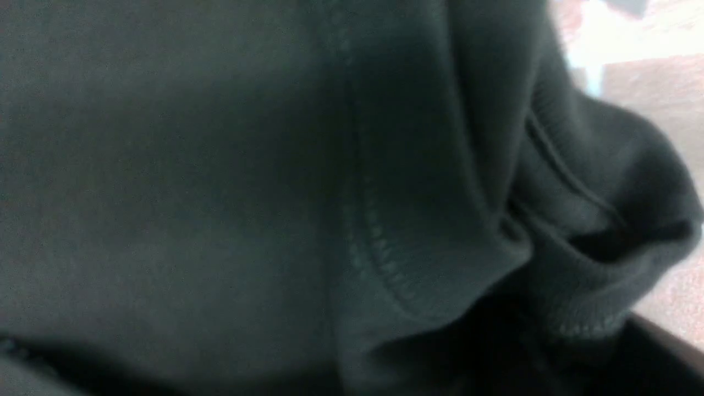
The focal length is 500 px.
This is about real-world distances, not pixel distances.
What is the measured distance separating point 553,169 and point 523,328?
29 mm

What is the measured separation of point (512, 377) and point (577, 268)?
2.2cm

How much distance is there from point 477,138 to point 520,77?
0.50 inches

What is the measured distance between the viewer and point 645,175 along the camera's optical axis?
0.09 meters

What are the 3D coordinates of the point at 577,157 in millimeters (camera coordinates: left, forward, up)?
(-39, 91, 9)

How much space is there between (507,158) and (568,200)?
0.56 inches

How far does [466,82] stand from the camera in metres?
0.09

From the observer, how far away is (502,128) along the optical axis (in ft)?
0.29

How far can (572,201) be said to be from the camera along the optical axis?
3.59 inches

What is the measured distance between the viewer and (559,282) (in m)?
0.09

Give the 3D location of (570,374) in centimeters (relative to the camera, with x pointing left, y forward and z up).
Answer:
(-3.7, 9.0, -3.0)

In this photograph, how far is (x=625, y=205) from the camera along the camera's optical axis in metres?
0.09

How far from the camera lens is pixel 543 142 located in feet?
0.29

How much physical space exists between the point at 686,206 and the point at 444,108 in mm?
48

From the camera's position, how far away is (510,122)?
0.09m

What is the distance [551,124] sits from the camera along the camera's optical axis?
90 millimetres

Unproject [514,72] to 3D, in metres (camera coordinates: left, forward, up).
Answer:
(-0.026, 0.087, 0.023)
